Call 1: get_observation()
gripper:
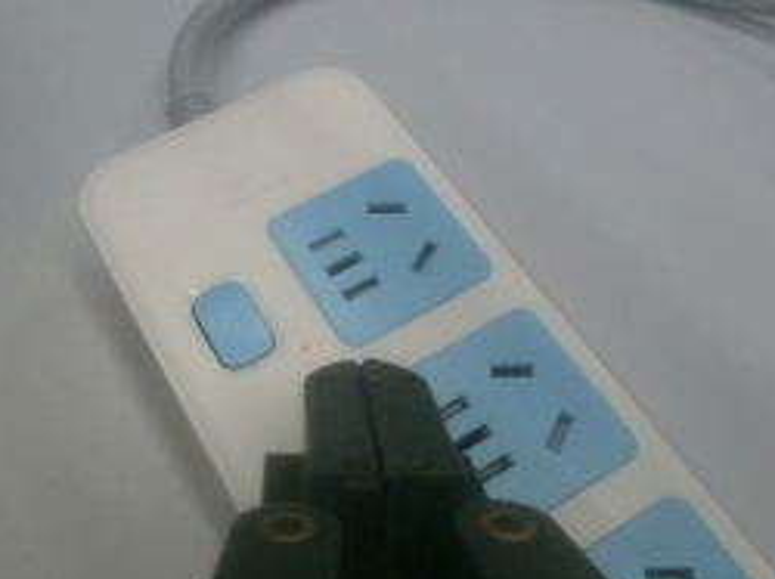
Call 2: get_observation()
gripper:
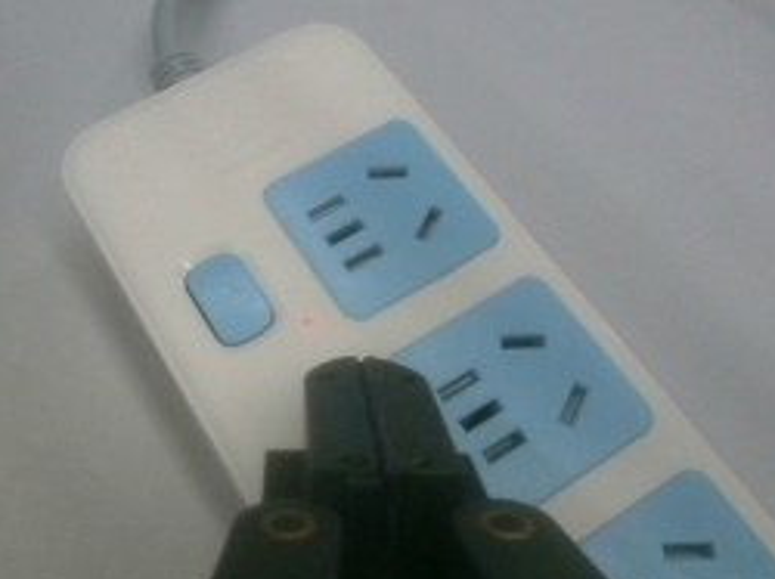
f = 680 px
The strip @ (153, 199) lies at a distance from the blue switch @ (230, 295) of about 1.0 in.
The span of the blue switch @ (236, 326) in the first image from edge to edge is 0.4 in.
